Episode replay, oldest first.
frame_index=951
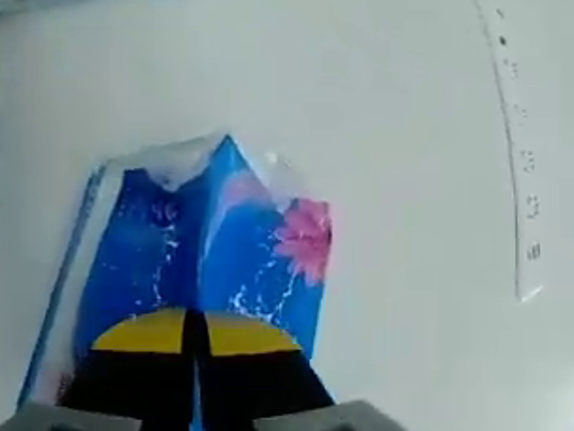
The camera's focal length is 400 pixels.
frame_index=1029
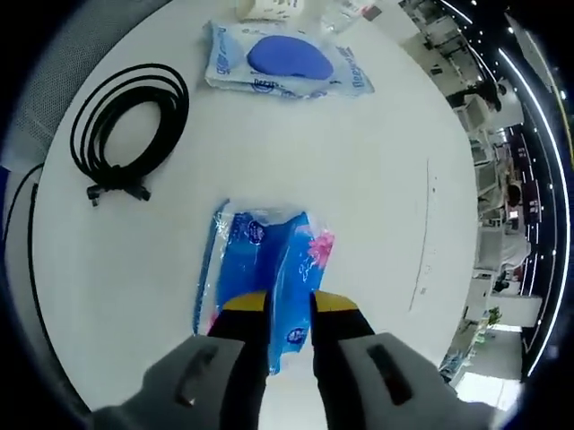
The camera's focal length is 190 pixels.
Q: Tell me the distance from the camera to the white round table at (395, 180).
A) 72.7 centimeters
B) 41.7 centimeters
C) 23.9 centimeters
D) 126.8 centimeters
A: C
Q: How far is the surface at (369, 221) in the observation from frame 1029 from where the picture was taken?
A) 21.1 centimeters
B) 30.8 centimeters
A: A
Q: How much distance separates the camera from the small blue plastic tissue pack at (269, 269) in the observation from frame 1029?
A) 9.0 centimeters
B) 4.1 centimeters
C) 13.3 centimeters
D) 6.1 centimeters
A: C
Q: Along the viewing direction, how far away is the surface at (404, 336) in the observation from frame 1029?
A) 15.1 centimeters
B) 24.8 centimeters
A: B
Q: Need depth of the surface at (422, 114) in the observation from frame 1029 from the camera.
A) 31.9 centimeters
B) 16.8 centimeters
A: A
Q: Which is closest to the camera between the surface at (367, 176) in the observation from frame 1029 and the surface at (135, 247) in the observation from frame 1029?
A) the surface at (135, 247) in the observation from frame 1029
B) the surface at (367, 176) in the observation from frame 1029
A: A
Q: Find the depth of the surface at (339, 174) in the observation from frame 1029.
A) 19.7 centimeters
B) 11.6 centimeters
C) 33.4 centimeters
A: A
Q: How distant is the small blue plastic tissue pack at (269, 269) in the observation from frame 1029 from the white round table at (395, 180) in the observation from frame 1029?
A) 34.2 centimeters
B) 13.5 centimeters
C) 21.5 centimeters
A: C
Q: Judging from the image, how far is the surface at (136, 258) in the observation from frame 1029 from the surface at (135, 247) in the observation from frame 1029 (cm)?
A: 1.0 centimeters
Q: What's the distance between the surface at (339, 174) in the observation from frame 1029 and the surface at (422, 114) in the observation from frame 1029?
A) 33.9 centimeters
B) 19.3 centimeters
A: A
